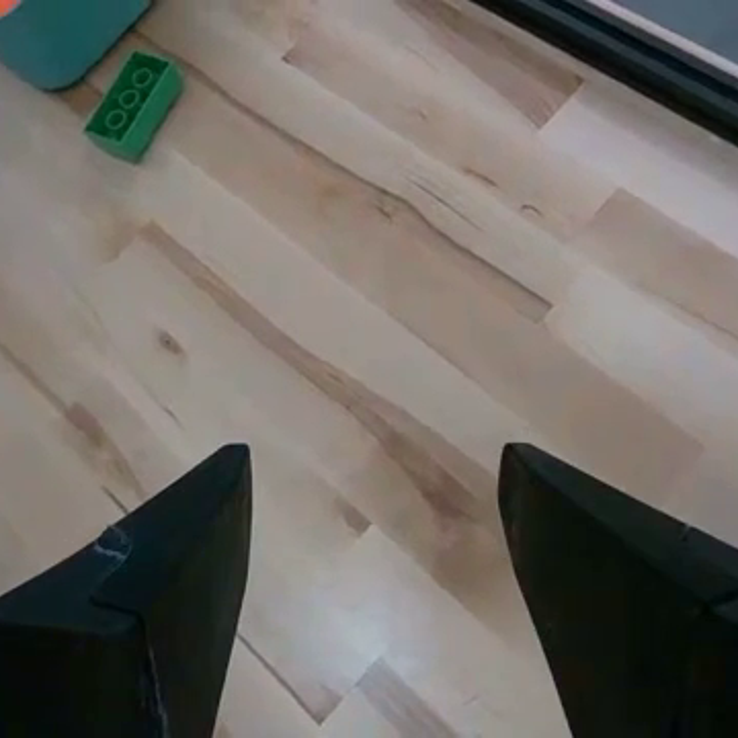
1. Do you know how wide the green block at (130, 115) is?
1.6 inches
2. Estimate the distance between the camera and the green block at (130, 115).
16.3 inches
